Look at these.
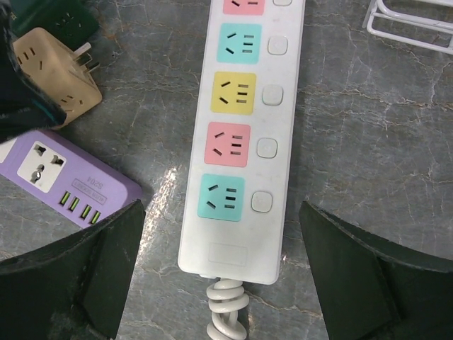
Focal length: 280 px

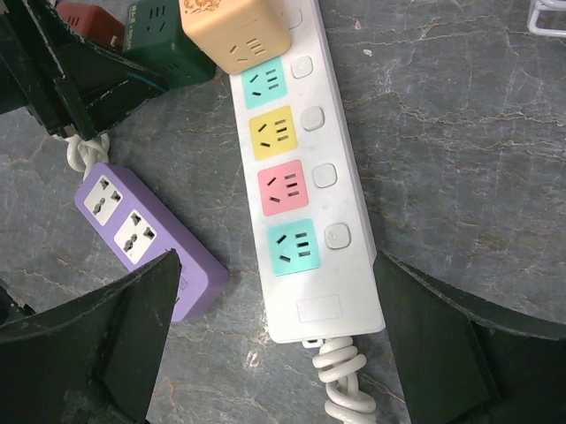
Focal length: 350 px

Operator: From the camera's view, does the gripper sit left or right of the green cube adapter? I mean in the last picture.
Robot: Right.
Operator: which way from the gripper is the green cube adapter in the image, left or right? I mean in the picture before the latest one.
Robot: Left.
